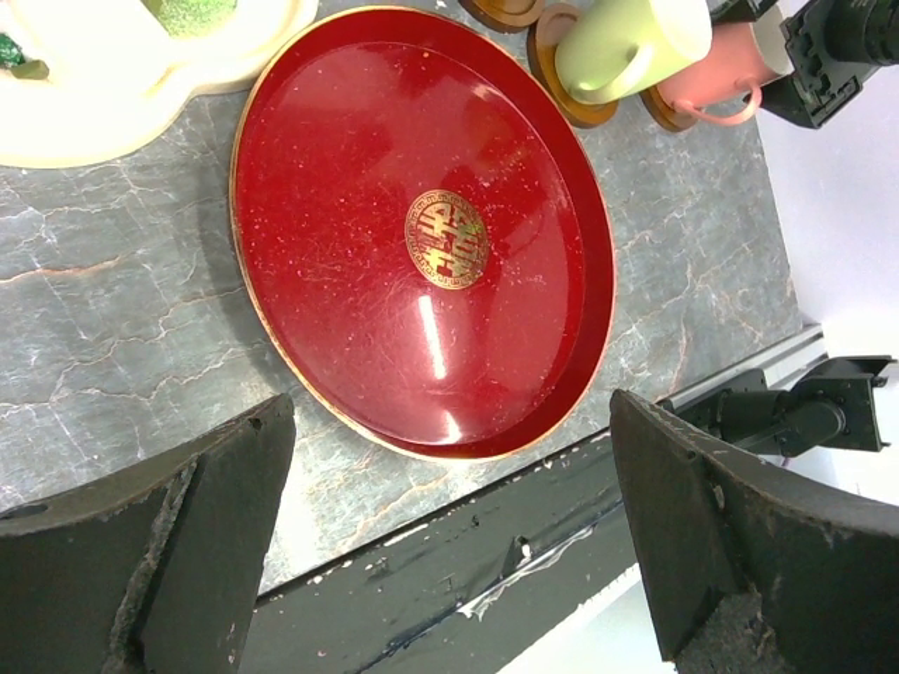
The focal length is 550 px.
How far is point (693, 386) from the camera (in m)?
0.55
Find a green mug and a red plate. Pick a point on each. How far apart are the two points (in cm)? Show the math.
Green mug: at (625, 45), depth ≈ 40.4 cm
Red plate: at (423, 238), depth ≈ 37.1 cm
Gap across the image ≈ 21.0 cm
Depth gap = 40.4 - 37.1 = 3.3 cm
Distance = √(gap across the image² + depth gap²) = √(21.0² + 3.3²) = 21.3 cm
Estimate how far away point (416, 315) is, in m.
0.36
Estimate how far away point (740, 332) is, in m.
0.62
